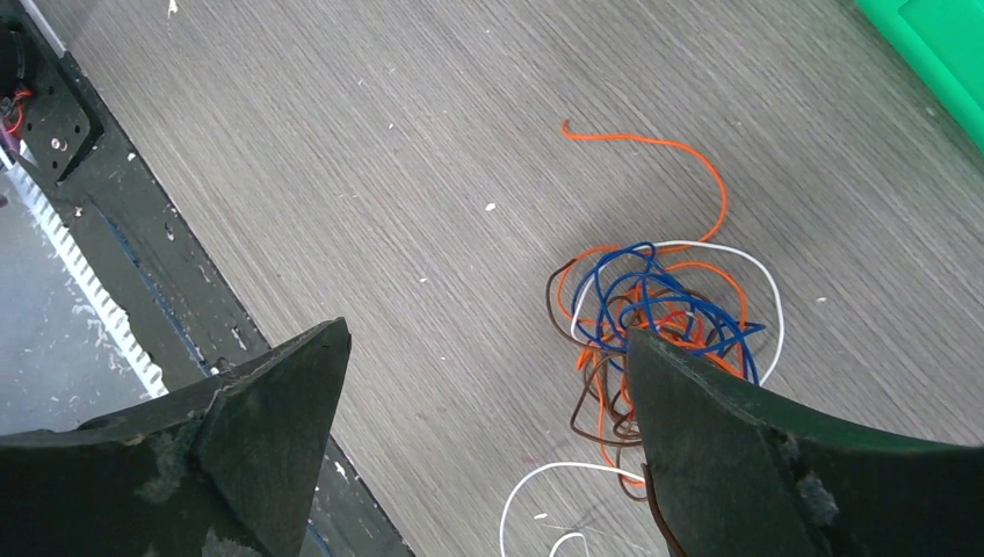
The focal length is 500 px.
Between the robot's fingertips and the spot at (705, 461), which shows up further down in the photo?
the spot at (705, 461)

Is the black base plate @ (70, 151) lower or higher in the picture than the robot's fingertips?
higher

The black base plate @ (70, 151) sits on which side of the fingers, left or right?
left

